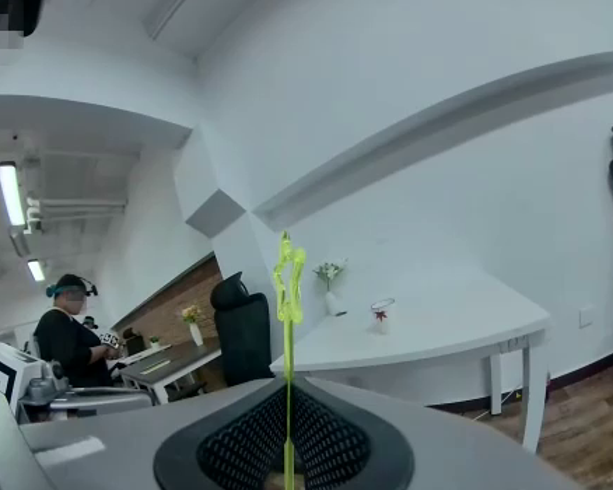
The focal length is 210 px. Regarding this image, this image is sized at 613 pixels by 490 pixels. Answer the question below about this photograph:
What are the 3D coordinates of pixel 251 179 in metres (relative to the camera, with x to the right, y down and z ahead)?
(-0.325, -0.395, 1.233)

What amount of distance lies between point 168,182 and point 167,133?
78.2 centimetres

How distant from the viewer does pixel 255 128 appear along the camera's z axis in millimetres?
1206

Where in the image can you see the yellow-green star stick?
(287, 342)

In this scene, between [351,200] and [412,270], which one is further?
[351,200]

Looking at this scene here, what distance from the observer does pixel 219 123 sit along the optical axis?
1.359 m

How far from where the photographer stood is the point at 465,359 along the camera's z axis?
0.397 meters

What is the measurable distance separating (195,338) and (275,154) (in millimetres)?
1600

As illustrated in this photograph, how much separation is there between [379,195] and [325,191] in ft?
0.980

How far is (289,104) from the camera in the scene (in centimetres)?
109.1

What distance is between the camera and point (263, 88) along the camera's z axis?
3.827 ft

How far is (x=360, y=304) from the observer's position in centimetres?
109.7

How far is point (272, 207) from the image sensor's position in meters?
1.320

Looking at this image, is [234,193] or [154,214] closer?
[234,193]

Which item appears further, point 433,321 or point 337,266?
point 337,266

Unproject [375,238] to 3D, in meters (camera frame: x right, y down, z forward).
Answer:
(0.350, -0.036, 1.057)

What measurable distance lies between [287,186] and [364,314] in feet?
2.458

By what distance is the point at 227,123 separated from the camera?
1.321m
